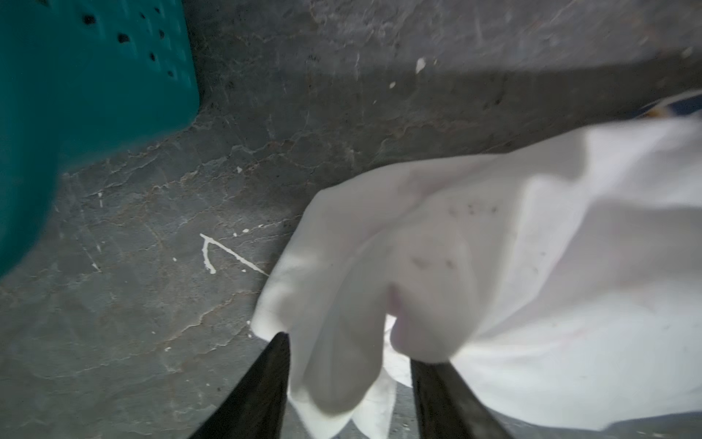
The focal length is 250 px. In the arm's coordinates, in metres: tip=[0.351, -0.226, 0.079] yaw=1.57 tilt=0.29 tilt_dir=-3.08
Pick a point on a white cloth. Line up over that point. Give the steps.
White cloth: at (598, 351)
Spot straight below the gripper: (349, 278)
Error right in the picture ≈ 0.115 m
Error up in the picture ≈ -0.013 m
Picture right, in the arm's axes = (cos(yaw), sin(yaw)) = (cos(1.57), sin(1.57)) = (0.001, 1.000)
Picture up, in the arm's axes = (-sin(yaw), cos(yaw)) = (-1.000, 0.001)
Move = error right × picture right + error up × picture up = 0.115 × (0.001, 1.000) + (-0.013) × (-1.000, 0.001) = (0.013, 0.115) m
New position = tip + move = (0.351, -0.226) + (0.013, 0.115) = (0.364, -0.111) m
Length of the move = √(0.013² + 0.115²) = 0.116 m
Lined up before moving (within 0.02 m)? 0.116 ≥ 0.02, so no
